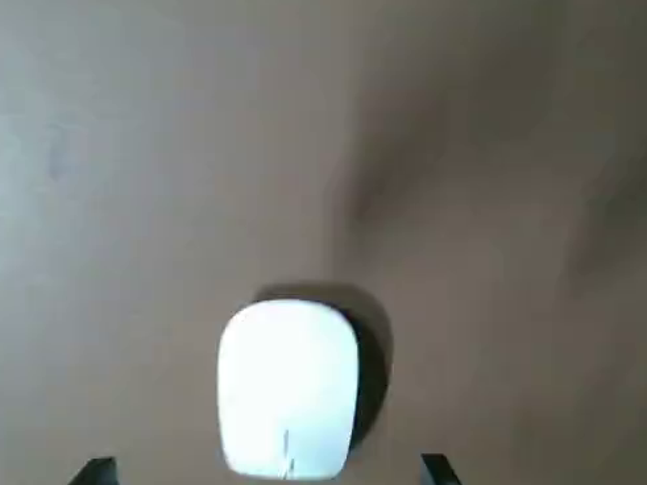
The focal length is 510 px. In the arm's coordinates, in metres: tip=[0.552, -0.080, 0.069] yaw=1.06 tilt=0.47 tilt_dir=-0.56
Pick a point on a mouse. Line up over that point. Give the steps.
Mouse: pixel (289, 365)
Spot straight below the gripper: (282, 342)
Gap right in the image ≈ 0.002 m
Gap up in the image ≈ -0.012 m
Image right, in the arm's axes = (cos(yaw), sin(yaw)) = (cos(1.06), sin(1.06)) = (0.489, 0.872)
Image up, in the arm's axes = (-sin(yaw), cos(yaw)) = (-0.872, 0.489)
Move = gap right · image right + gap up · image up = 0.002 · (0.489, 0.872) + (-0.012) · (-0.872, 0.489) = (0.011, -0.004) m
Target = tip + move = (0.552, -0.080) + (0.011, -0.004) = (0.563, -0.084) m
Distance to move = √(0.011² + (-0.004)²) = 0.012 m
Lined up to begin with (within 0.02 m)? 0.012 < 0.02, so yes
